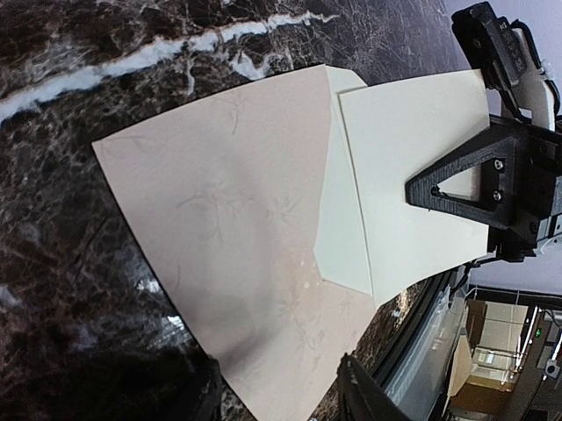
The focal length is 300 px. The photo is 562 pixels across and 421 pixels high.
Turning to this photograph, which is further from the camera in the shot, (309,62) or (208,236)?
(309,62)

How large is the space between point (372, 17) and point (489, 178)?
0.138 m

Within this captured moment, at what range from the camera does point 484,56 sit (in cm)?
13.4

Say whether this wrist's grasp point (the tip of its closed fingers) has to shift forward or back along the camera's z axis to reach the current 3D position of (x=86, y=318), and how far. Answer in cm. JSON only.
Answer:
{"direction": "back", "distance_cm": 2.9}

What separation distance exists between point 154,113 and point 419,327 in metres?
0.339

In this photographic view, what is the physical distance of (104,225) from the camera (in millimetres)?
67

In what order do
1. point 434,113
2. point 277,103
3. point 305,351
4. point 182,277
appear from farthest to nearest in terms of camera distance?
point 434,113 → point 305,351 → point 277,103 → point 182,277

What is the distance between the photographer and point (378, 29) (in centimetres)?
18.4

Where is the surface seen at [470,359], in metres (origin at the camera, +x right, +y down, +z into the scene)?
(0.551, 0.413, 0.650)

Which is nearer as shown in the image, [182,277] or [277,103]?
[182,277]

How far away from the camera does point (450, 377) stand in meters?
0.614

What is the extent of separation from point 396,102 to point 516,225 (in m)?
0.114

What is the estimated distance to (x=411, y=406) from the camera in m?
0.345

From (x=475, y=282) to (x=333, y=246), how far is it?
2.529ft

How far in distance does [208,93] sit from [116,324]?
73 mm

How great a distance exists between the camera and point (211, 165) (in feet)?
0.296

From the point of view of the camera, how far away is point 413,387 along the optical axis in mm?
320

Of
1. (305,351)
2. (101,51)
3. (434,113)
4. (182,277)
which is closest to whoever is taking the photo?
(101,51)

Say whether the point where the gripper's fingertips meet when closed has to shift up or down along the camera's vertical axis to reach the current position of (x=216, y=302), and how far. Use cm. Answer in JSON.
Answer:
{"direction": "up", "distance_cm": 2.5}

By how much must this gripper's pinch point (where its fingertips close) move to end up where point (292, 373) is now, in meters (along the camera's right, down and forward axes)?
(0.006, 0.021, 0.033)

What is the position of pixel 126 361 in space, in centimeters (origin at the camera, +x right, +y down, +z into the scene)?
(-4.2, 4.2, 7.1)

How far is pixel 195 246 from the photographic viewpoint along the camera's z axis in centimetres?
8.7

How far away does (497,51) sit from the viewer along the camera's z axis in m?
0.120

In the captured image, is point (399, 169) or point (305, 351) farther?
point (399, 169)

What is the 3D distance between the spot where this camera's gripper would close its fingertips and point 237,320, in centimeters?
2.3

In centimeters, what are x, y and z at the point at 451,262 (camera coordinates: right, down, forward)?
(13.1, 3.7, 19.2)

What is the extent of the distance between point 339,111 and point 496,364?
6.414 meters
